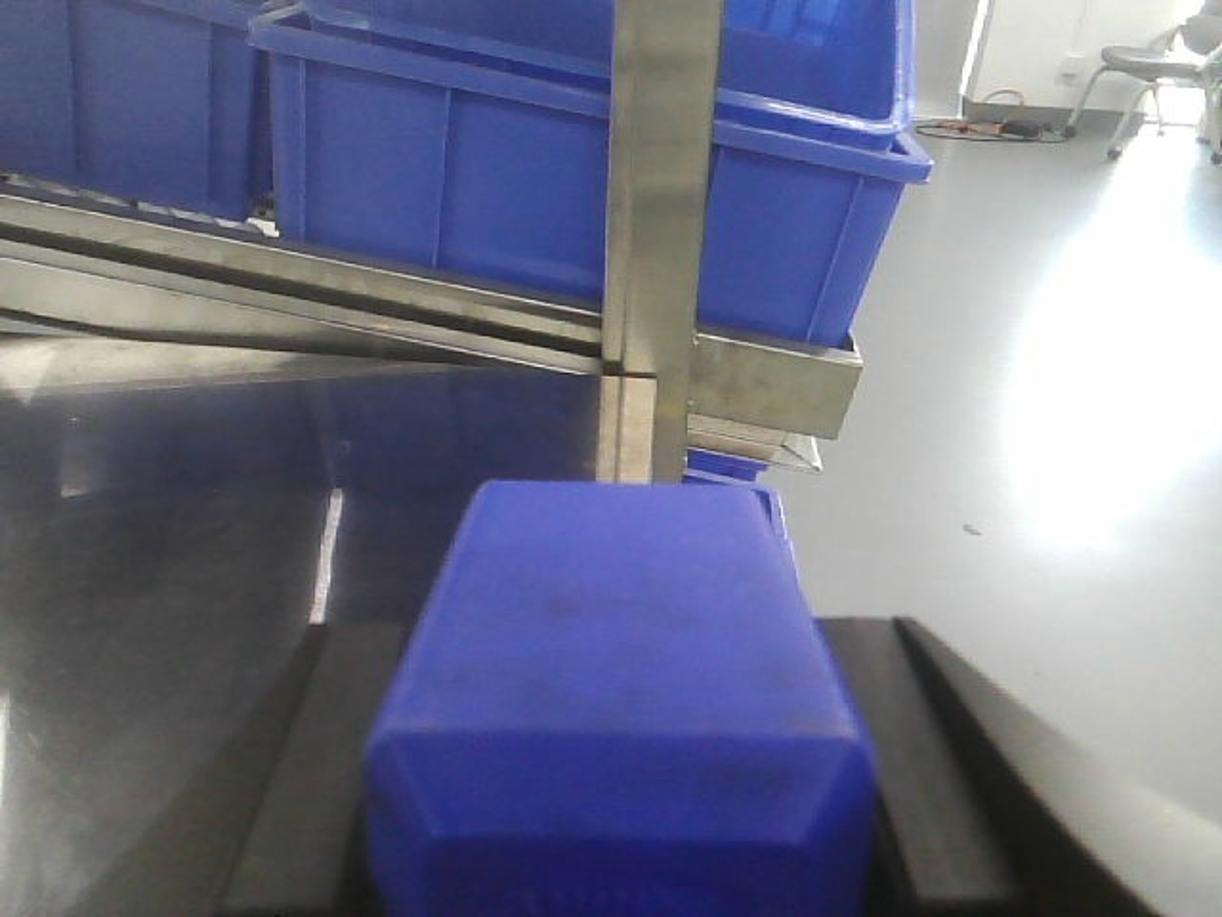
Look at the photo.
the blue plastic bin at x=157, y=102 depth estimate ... 714 millimetres
